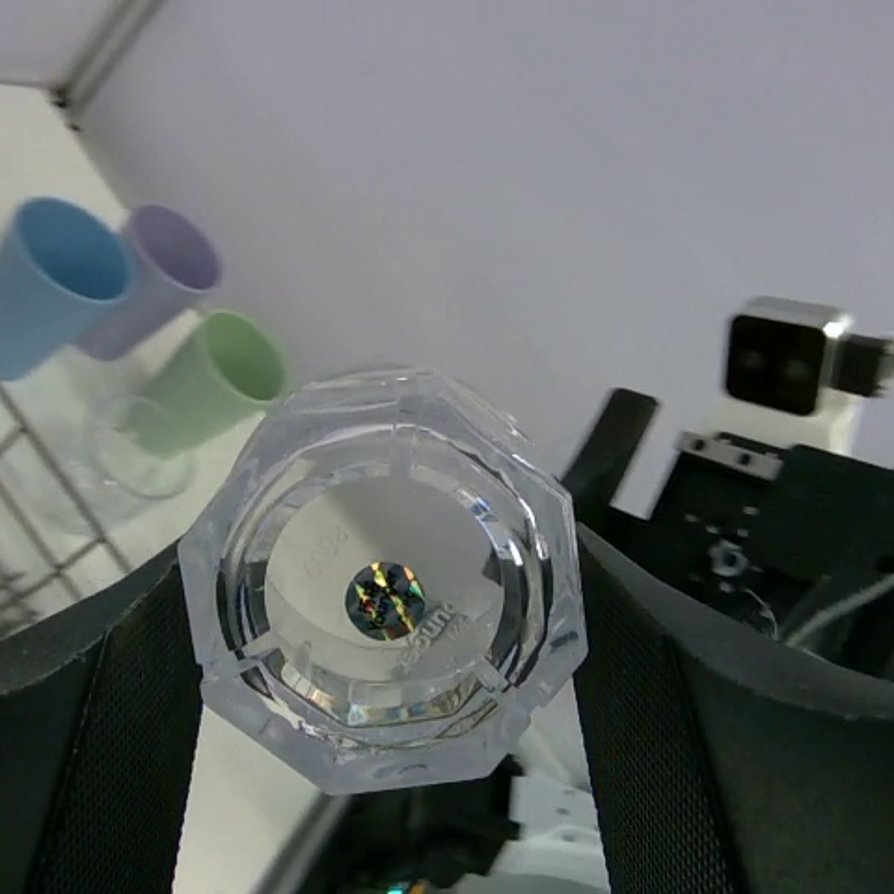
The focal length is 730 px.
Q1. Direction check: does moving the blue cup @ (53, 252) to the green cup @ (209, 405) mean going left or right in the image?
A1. right

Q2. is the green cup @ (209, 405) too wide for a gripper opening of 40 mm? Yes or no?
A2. yes

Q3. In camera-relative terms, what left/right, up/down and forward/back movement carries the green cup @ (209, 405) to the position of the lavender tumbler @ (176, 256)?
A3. left: 43 mm / up: 130 mm / forward: 53 mm

